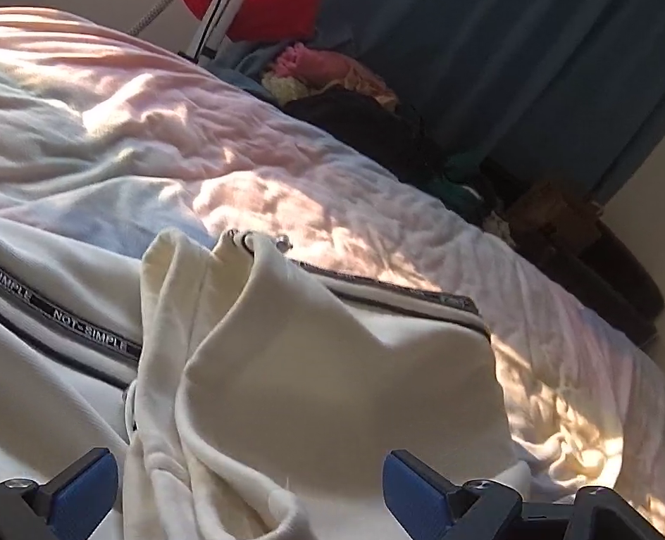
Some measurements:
the surface at (244, 34) z-depth - 4.4 ft
the surface at (639, 50) camera distance - 5.7 ft
closer one (the surface at (166, 506), the surface at (639, 289)) - The surface at (166, 506)
the surface at (336, 92) range from camera - 4.3 ft
